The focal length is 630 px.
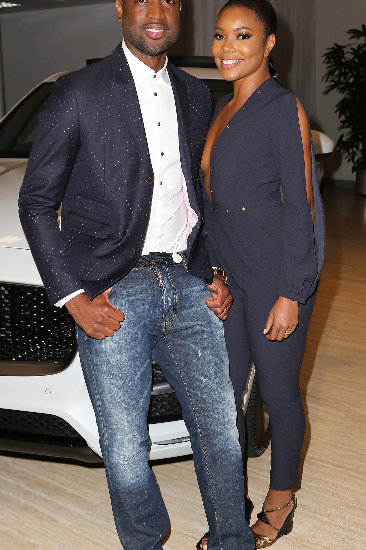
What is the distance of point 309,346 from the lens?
329cm

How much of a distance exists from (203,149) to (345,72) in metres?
7.80

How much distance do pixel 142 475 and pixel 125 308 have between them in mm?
384

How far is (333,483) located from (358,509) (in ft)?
0.50

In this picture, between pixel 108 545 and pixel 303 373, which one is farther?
pixel 303 373

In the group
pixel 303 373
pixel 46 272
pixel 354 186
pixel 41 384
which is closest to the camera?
pixel 46 272

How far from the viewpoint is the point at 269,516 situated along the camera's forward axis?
1.77 metres

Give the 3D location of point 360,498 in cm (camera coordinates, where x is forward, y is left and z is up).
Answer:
(200, -57, -72)

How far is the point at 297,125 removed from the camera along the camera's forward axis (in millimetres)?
1450

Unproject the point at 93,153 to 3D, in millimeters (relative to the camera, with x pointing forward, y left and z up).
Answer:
(1349, 192, 259)

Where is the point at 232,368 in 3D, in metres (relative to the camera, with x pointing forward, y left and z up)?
(1.68, -0.13, -0.25)

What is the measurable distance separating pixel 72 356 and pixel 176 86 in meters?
0.76

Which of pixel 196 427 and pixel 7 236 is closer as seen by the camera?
pixel 196 427

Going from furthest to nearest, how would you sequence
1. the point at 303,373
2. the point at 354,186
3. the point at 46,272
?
the point at 354,186 > the point at 303,373 > the point at 46,272

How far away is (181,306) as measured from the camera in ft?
4.80

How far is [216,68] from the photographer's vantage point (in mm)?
3023

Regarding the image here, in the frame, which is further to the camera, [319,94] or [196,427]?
[319,94]

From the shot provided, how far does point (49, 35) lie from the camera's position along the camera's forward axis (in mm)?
8388

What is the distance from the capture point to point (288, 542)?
1.79 meters

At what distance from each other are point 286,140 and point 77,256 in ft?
1.79

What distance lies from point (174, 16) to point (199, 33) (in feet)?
22.3

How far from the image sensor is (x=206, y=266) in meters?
1.53

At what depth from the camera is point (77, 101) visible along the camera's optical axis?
1330mm
